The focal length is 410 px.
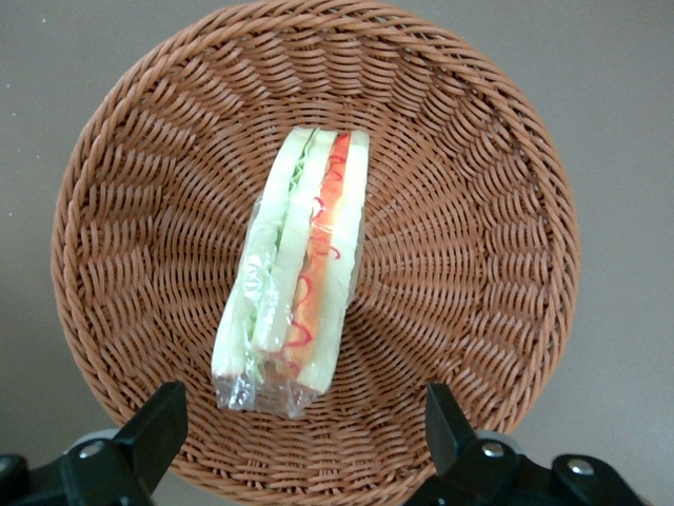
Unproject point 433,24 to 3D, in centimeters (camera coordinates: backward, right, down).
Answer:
(-20.6, 4.7, -11.9)

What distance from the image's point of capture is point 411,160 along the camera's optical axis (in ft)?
0.85

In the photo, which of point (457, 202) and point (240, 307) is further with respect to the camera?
point (457, 202)

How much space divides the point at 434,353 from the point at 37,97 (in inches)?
12.17

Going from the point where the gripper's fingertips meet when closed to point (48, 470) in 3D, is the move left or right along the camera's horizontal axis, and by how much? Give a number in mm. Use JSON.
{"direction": "left", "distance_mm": 62}

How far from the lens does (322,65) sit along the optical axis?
9.23 inches

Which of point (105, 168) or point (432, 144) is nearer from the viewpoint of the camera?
point (105, 168)

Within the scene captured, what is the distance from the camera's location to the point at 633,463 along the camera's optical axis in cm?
30.7

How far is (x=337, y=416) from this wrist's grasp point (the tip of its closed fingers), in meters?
0.13

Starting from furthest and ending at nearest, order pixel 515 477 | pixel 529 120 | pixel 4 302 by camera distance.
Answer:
1. pixel 4 302
2. pixel 529 120
3. pixel 515 477

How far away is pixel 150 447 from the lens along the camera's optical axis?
0.394 feet

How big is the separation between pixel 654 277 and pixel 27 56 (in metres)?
0.45

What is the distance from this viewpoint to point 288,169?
7.50 inches

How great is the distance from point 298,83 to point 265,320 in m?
0.16

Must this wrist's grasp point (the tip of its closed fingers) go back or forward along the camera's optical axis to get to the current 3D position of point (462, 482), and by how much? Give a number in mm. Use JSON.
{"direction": "back", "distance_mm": 74}

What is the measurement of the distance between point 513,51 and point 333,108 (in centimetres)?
12.4

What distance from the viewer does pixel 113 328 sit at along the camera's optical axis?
24.6 centimetres

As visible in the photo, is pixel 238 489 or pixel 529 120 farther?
pixel 238 489

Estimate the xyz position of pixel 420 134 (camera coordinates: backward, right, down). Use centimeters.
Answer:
(-26.0, 5.1, -7.9)

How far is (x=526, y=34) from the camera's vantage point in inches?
10.29

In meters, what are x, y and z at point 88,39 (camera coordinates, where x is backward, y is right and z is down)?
(-0.258, -0.160, -0.139)

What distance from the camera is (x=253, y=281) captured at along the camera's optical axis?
0.539 feet

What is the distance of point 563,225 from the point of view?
0.22 m

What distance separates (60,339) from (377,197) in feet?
0.80

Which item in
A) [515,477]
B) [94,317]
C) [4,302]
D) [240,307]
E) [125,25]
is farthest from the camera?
[4,302]

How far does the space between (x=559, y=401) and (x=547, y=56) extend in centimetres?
24.1

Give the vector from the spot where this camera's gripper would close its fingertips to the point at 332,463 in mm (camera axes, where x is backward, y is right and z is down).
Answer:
(-99, 7, 80)
